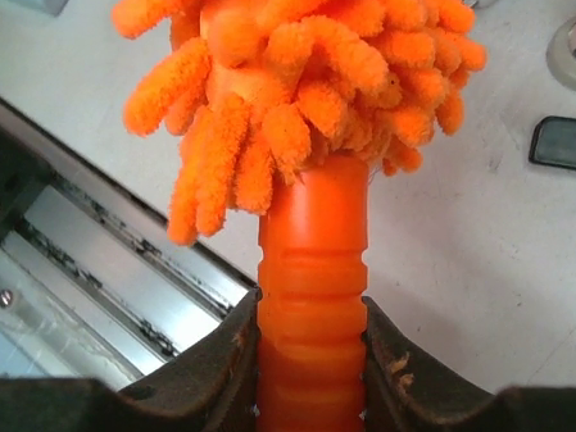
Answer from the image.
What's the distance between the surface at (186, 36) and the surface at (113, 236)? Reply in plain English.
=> Looks like 17.0 centimeters.
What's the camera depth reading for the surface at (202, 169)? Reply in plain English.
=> Roughly 9.9 centimeters from the viewpoint.
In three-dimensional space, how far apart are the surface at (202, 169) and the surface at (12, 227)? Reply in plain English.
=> That's roughly 21.9 centimeters.
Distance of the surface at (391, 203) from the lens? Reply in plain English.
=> Around 22.7 centimeters.
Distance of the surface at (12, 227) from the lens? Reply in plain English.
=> About 27.6 centimeters.
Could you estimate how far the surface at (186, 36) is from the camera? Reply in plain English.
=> Estimated at 11.1 centimeters.
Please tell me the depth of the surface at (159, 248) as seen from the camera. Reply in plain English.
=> 25.1 centimeters or so.
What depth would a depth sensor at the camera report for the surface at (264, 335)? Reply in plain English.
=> About 10.8 centimeters from the camera.
